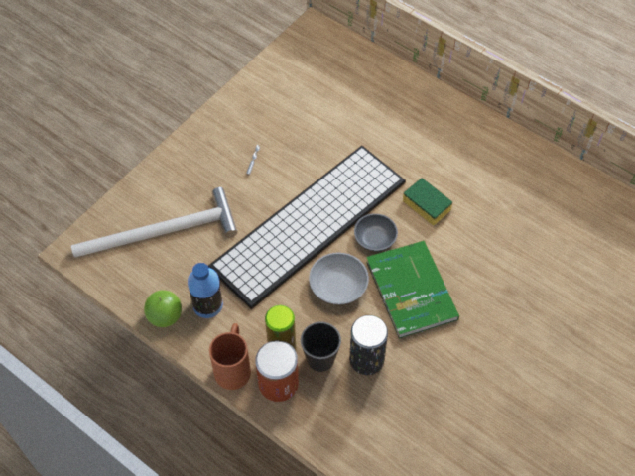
Operator: quick check: the spot at pixel [434, 187] or the can at [368, 344] closer to cam?
1. the spot at pixel [434, 187]
2. the can at [368, 344]
Robot: 2
Operator: What's the spatial distance between the can at [368, 344] and the bowl at [375, 232]?
1. 1.39 m
2. 0.33 m
3. 0.16 m
4. 0.68 m
Robot: 2
Operator: How far would I have to move to get from the bottle at [204, 291] to the cup at [320, 345] in a straight line?
1. 0.11 m
2. 0.16 m
3. 0.24 m
4. 0.07 m
Robot: 3
Operator: Give me the range from the camera to the spot at pixel [330, 15].
1. 2.29 m
2. 1.36 m
3. 0.81 m
4. 3.85 m
Robot: 1
Operator: Is the cup at [320, 345] in excess of 4 m from the lens?
1. Yes
2. No
Robot: 2
Operator: Order the spot at pixel [65, 69] and the bottle at [204, 291] by distance to the camera: which is closest?
1. the spot at pixel [65, 69]
2. the bottle at [204, 291]
Robot: 2
Operator: depth from camera for the bowl at [375, 232]
1. 1.97 m
2. 0.91 m
Robot: 1
